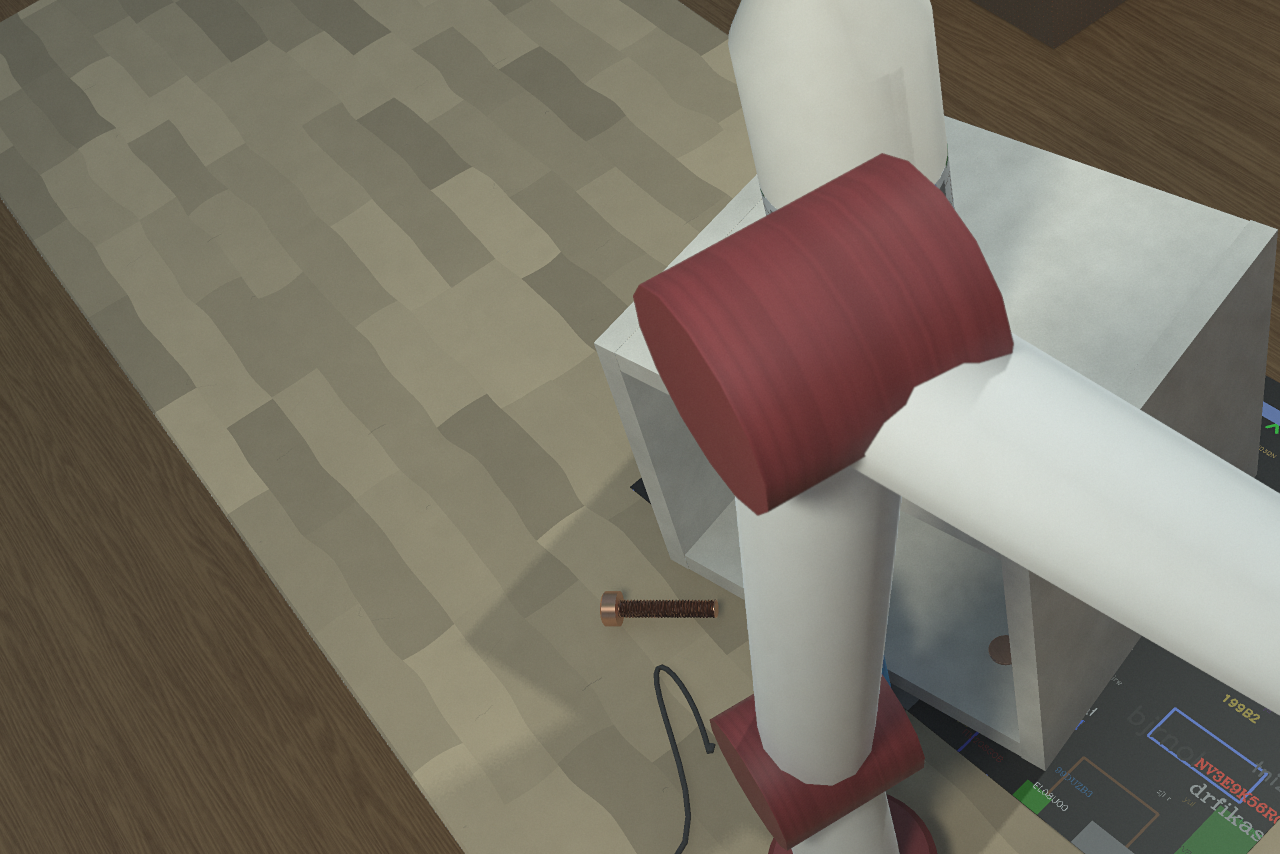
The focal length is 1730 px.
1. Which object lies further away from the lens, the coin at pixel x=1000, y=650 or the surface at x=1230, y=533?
The coin at pixel x=1000, y=650.
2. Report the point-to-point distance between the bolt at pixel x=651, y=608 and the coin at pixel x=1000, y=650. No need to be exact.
221 millimetres.
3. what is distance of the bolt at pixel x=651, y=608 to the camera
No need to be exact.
1102 millimetres.
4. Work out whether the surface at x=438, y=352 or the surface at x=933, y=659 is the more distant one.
The surface at x=438, y=352.
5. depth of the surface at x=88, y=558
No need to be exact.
2122 millimetres.
